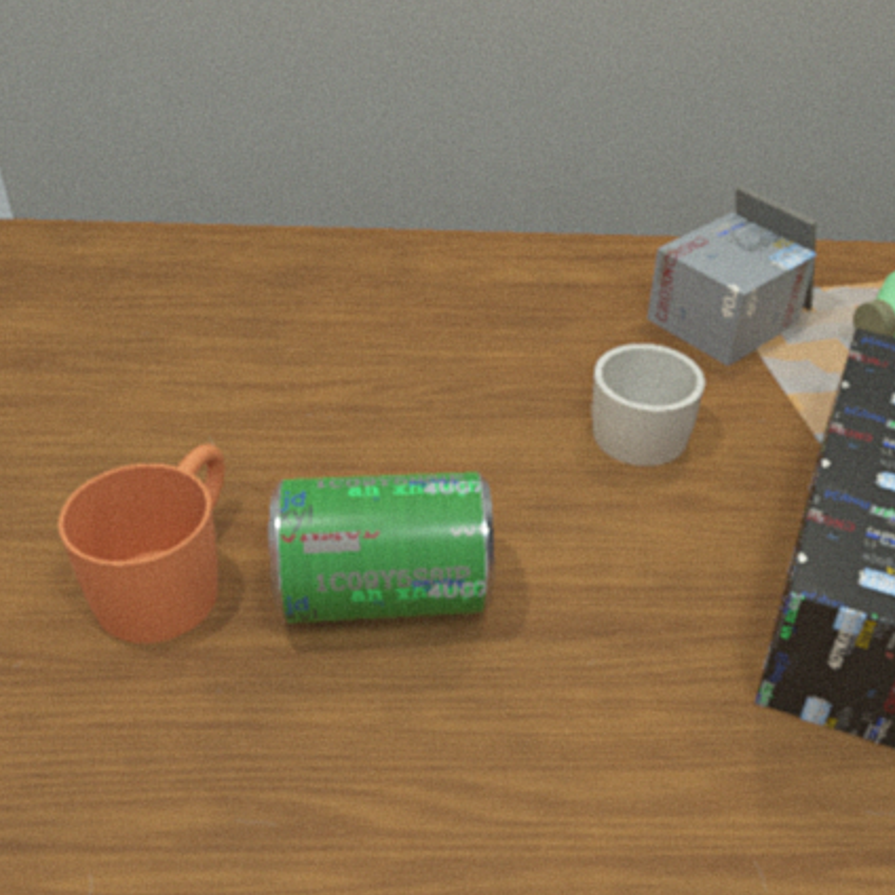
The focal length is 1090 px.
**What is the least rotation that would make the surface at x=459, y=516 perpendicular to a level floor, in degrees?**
67°.

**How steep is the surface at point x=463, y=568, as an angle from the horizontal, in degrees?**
65°.

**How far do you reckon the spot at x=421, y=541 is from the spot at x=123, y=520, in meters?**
0.171 m.

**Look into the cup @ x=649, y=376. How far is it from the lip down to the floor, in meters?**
0.044 m.

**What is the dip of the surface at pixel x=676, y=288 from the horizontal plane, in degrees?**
90°.

